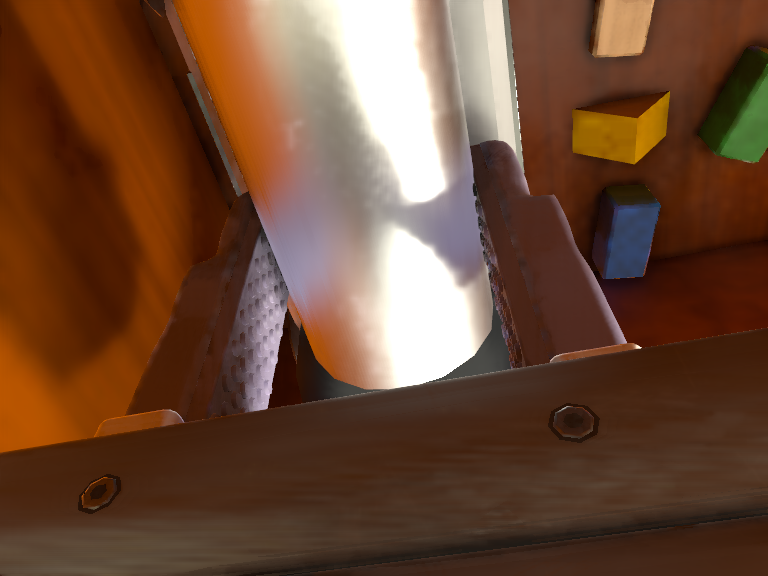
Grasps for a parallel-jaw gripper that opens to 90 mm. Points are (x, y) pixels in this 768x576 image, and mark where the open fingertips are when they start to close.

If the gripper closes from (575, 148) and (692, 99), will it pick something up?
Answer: No

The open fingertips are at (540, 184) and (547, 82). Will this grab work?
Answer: No

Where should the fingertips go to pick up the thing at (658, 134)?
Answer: [[621, 164], [625, 85]]

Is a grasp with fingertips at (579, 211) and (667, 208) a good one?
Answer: Yes

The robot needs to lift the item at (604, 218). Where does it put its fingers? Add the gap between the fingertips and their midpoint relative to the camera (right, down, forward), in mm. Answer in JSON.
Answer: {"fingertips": [[564, 232], [674, 214]], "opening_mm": 76, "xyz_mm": [166, -45, 426]}

